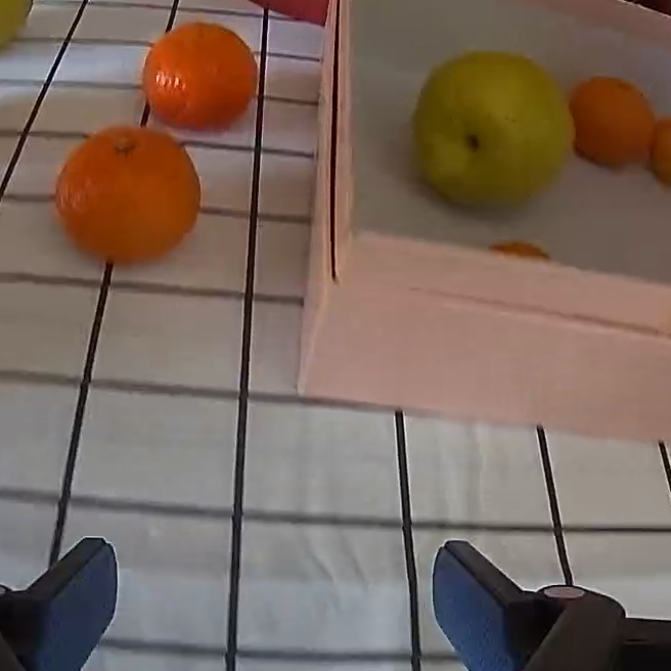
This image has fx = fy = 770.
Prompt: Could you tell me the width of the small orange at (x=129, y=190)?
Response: 1.8 in

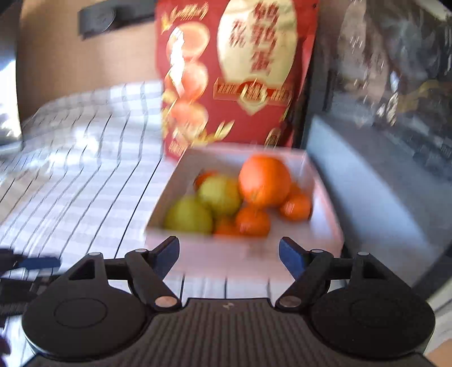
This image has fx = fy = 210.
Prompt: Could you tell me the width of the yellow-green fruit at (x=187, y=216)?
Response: 2.0 in

